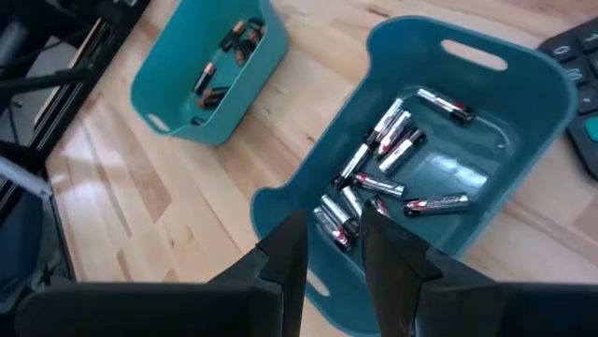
Question: If you read the image row by row starting at the bottom edge, which of the calculator or the small battery at pixel [451, 202] comes up first?
Answer: The small battery.

Question: Which edge of the image, left or right, should be trimmed inward to remove the small battery at pixel [451, 202] while keeping the calculator?
Answer: Left.

Question: Which sideways direction, right or left, would bring the gripper nearer to the calculator as the camera sees it?
Answer: Right.

Question: Which way should the teal tray at pixel [185, 48] be pushed to move it toward the nearest side edge of the photo, left or right?
Answer: Left.

